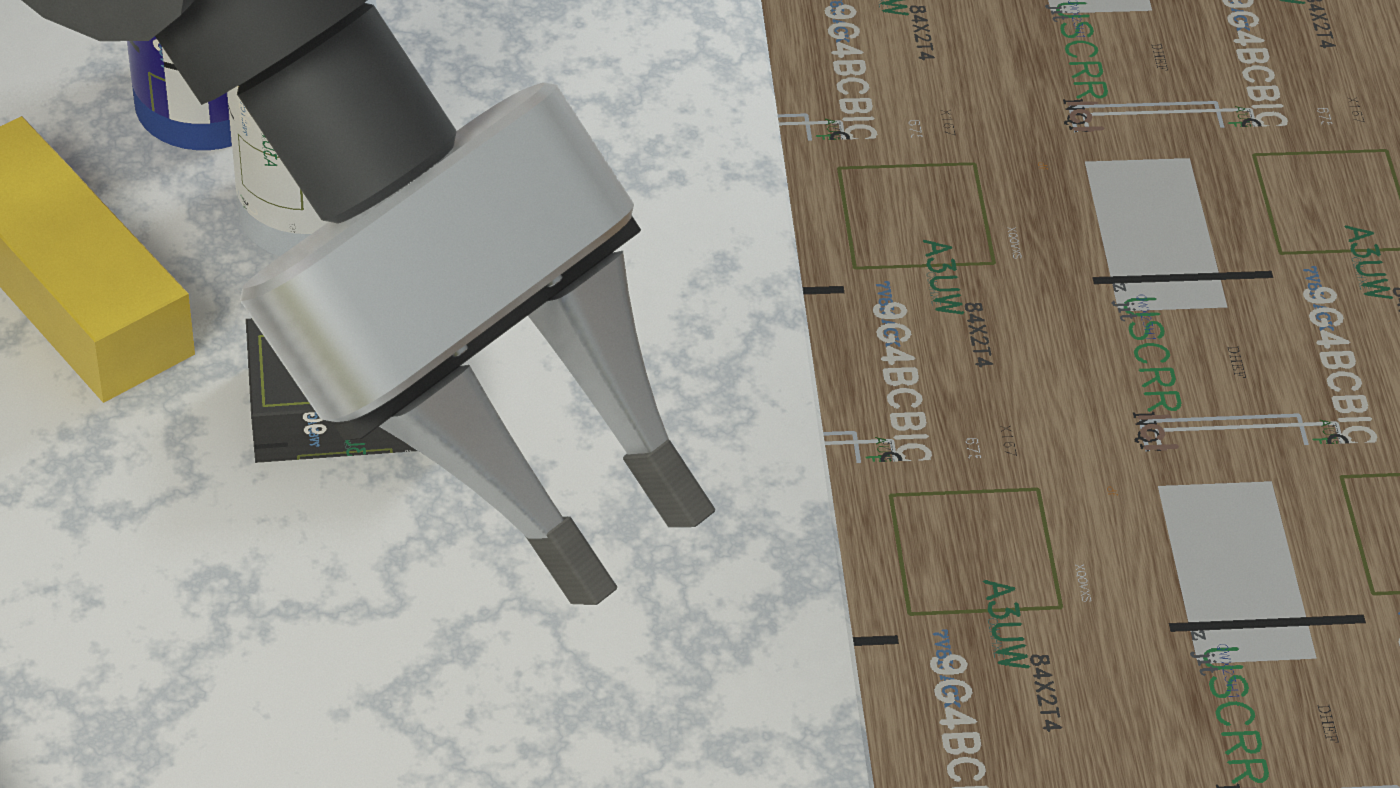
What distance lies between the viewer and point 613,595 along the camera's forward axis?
121.0 cm

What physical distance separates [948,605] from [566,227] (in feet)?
4.258

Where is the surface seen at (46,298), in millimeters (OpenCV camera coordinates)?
(-242, -35, 1254)

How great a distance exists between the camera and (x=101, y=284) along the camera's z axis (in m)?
1.250

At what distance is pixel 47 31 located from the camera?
1389 millimetres

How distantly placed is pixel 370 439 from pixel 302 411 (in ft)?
0.098

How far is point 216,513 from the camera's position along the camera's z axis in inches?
48.31

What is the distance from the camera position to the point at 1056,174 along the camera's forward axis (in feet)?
8.064

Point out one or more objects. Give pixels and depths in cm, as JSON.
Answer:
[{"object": "block", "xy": [84, 272], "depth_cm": 125.4}]

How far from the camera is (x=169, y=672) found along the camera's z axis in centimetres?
118.0

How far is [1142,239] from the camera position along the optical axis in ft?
7.935

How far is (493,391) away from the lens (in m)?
1.271

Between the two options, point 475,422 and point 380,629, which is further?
point 380,629

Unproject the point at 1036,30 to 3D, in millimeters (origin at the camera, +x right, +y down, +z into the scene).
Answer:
(254, -275, 2558)

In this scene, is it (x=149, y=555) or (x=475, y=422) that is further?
(x=149, y=555)

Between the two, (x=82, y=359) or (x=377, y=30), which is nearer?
(x=377, y=30)

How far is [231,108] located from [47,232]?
8.3 centimetres

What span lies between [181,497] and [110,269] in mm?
92
